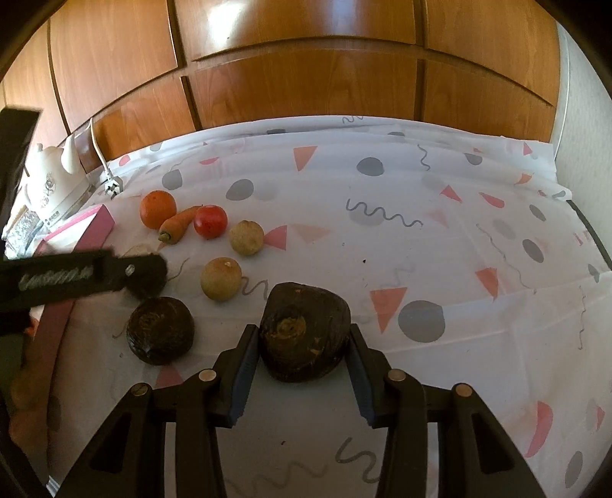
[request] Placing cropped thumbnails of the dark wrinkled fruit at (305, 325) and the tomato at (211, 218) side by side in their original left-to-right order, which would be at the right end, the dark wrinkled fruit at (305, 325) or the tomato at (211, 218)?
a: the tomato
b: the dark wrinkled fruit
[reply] b
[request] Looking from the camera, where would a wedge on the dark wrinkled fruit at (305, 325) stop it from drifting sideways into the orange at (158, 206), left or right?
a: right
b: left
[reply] b
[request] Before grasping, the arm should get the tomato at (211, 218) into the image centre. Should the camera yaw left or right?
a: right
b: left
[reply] b
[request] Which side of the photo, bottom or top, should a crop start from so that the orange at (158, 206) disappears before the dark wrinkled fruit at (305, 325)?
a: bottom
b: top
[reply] b
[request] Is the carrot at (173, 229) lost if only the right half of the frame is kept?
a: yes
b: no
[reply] a
